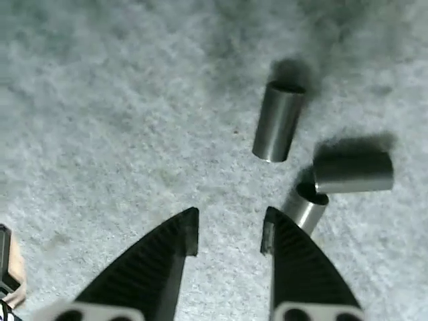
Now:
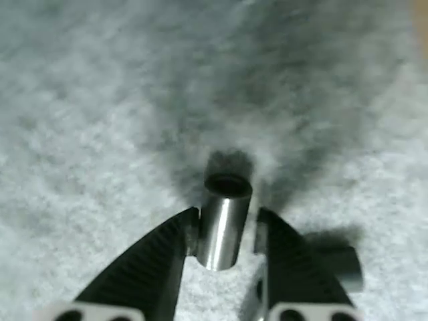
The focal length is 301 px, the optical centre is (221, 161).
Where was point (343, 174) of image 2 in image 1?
[378, 81]
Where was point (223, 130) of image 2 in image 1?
[277, 39]
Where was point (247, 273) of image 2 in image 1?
[288, 178]
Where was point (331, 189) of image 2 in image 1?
[367, 96]
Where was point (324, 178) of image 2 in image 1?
[362, 85]
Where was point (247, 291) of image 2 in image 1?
[288, 196]
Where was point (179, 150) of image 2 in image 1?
[239, 58]
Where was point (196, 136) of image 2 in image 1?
[255, 45]
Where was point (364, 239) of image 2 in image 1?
[397, 147]
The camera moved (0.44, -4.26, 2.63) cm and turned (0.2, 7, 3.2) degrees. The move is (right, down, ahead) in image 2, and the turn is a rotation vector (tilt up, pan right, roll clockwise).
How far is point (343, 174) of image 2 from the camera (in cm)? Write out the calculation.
In image 1: (378, 81)
Lens distortion: small
Corrected for the turn = (378, 81) rotated by (-0.2, -7, -3.2) degrees = (329, 79)
Shift in y = 79 - 174 = -95 px
Pixels from centre = 79 - 161 = -82 px
Depth = (focal length · move down - pixels from centre · move ahead) / shift = (301 · (-4.26) - (-82) · 2.63) / (-95) = (-1282.26 - (-215.66)) / (-95) = -1066.6 / (-95) = 11.2 cm
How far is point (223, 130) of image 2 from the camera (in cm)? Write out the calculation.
In image 1: (277, 39)
Lens distortion: small
Corrected for the turn = (277, 39) rotated by (-0.2, -7, -3.2) degrees = (233, 40)
Shift in y = 40 - 130 = -90 px
Pixels from centre = 40 - 161 = -121 px
Depth = (focal length · move down - pixels from centre · move ahead) / shift = (301 · (-4.26) - (-121) · 2.63) / (-90) = (-1282.26 - (-318.23)) / (-90) = -964.03 / (-90) = 10.7 cm
